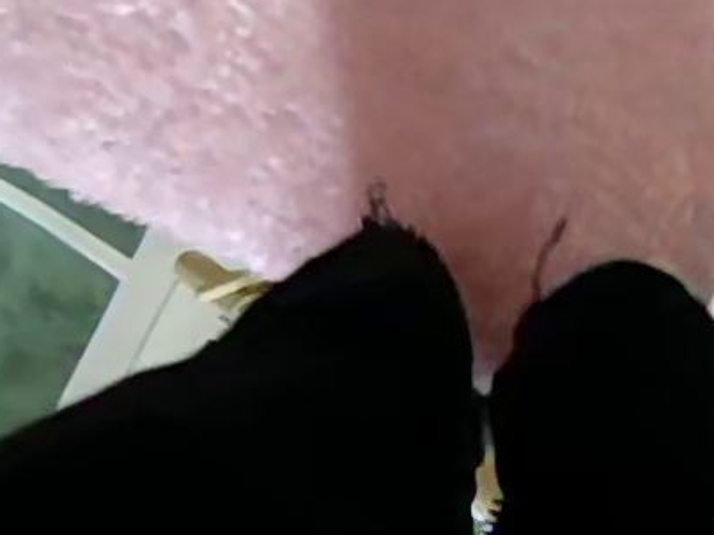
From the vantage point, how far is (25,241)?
0.659m

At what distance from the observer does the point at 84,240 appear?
24.89 inches

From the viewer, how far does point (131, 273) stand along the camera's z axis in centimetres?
60.5

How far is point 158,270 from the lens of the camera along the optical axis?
23.34 inches

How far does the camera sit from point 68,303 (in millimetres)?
629
